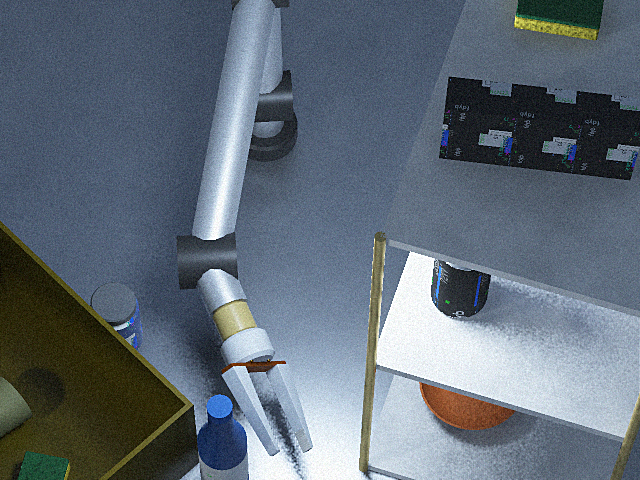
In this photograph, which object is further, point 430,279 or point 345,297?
point 345,297

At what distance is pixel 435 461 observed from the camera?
99.23 inches

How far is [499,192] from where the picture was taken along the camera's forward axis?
6.734 feet

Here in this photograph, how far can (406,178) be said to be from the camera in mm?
2060

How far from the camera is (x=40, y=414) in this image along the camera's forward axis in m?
2.558

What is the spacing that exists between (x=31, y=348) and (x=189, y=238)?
276 mm

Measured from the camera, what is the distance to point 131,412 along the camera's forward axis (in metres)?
2.560

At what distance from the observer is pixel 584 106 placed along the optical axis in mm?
1997

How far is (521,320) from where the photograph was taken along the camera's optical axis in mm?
2300

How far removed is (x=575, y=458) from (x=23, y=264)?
0.742 meters

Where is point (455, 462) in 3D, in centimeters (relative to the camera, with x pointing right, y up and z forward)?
(17.1, -28.1, 252.0)

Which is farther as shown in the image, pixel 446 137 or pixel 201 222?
pixel 201 222

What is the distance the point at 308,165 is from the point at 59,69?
38.8 cm

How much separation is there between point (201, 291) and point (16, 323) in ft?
0.936

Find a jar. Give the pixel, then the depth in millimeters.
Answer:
(119, 310), 2519 millimeters

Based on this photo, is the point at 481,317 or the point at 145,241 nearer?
the point at 481,317

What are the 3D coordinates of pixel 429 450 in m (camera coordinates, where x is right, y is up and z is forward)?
(0.139, -0.267, 2.528)

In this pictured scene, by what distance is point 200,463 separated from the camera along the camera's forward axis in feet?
7.960
